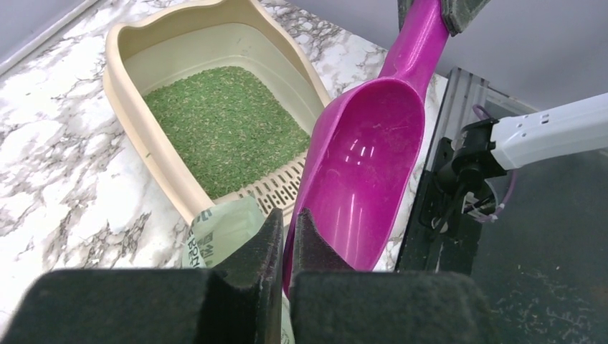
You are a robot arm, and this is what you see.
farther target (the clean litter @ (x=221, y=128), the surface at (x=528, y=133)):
clean litter @ (x=221, y=128)
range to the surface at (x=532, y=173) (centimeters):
63.3
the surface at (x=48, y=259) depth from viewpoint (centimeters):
41.1
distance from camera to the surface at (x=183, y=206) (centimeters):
39.0
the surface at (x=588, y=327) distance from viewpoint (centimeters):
51.7
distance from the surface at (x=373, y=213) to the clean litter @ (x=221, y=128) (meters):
0.407
